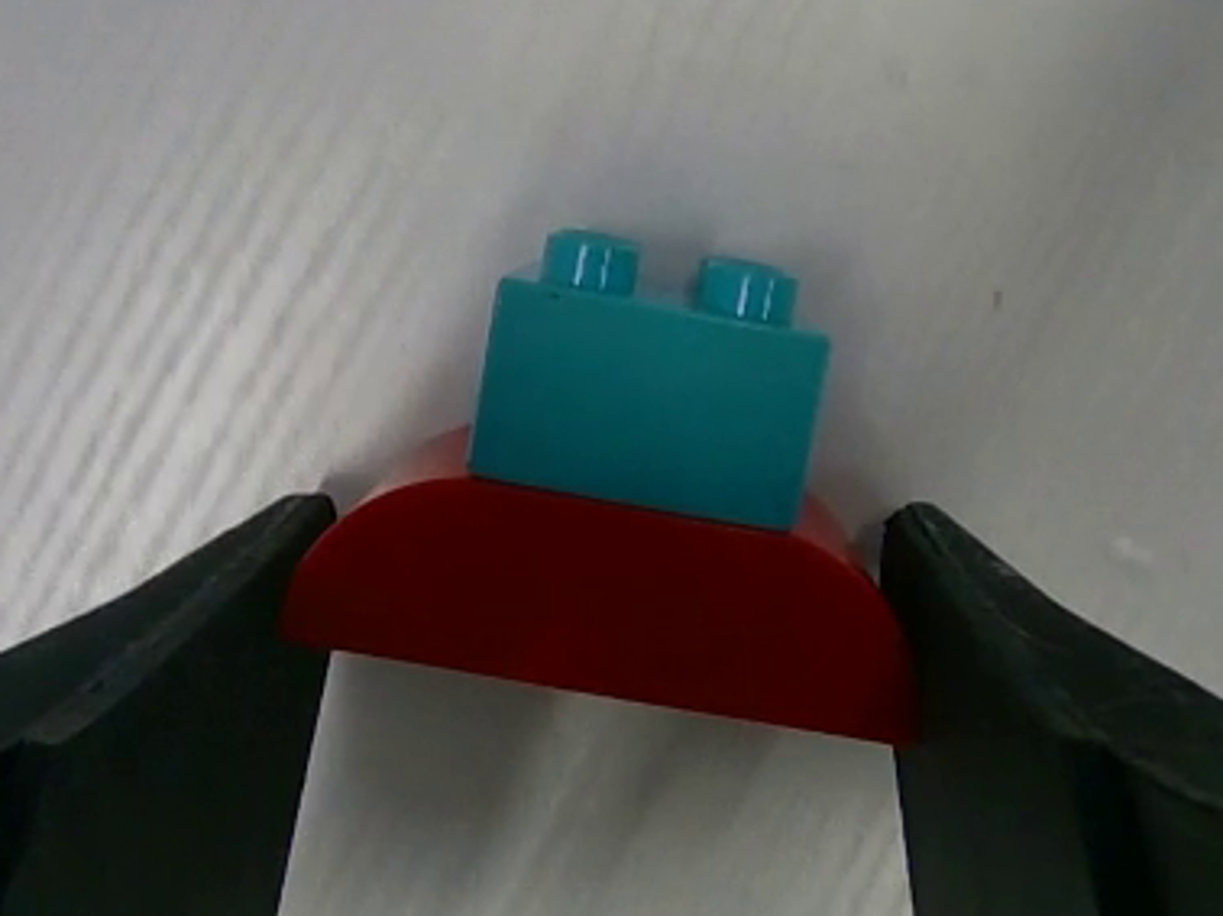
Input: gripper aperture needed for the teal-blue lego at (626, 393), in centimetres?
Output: Best guess: 2.0 centimetres.
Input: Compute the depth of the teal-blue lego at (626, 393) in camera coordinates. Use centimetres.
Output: 11.6 centimetres or so.
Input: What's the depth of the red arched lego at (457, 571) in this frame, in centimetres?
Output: I'd say 11.5 centimetres.
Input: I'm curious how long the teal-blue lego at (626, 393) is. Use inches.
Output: close to 1.2 inches
